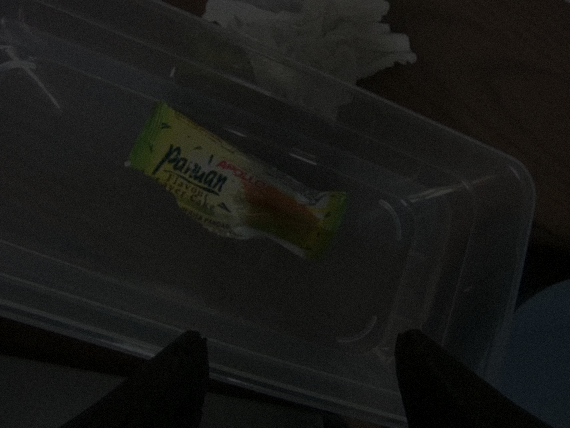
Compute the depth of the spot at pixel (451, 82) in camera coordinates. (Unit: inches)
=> About 11.6 inches.
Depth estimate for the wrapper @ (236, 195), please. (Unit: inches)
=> About 9.3 inches.
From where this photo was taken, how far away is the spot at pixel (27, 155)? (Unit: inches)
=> About 9.4 inches.
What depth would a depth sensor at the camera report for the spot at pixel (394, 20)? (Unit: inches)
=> About 11.5 inches.
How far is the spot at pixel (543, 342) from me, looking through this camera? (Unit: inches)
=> About 11.1 inches.
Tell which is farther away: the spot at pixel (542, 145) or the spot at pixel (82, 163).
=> The spot at pixel (542, 145).
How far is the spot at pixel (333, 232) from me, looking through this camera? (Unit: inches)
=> About 9.3 inches.
